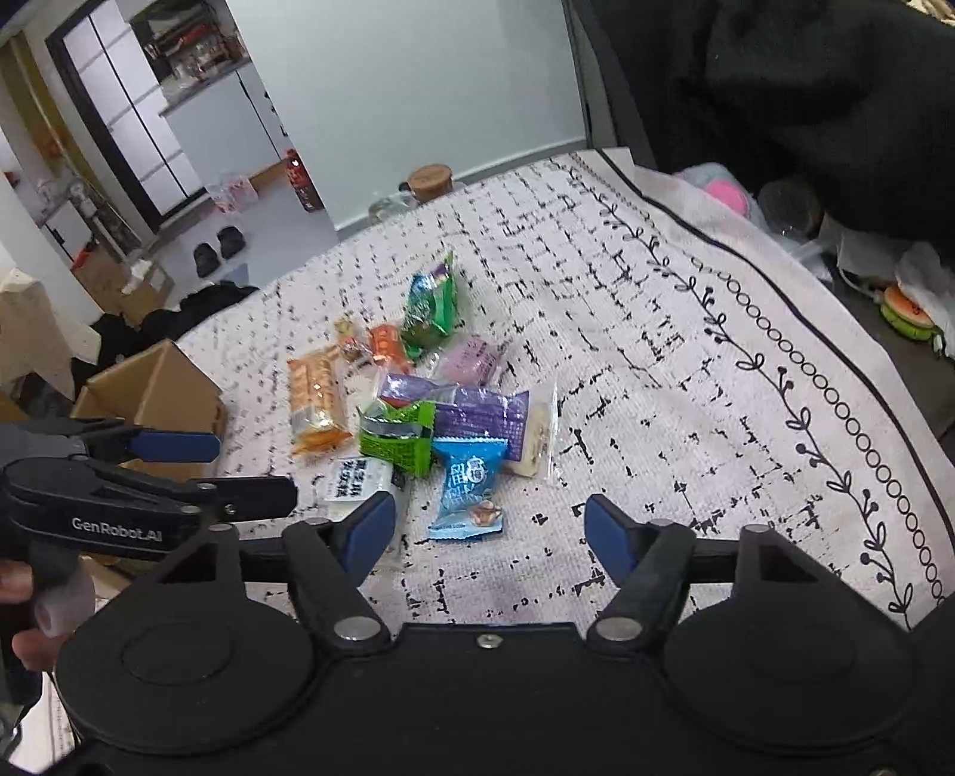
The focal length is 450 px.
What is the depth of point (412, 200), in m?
1.259
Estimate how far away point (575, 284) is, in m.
0.344
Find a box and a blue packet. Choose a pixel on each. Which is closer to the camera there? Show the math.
Box: pixel (157, 389), depth: about 28.8 cm
Blue packet: pixel (469, 513), depth: about 24.3 cm
Depths: 24.3 < 28.8
Answer: blue packet
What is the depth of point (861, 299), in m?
0.276
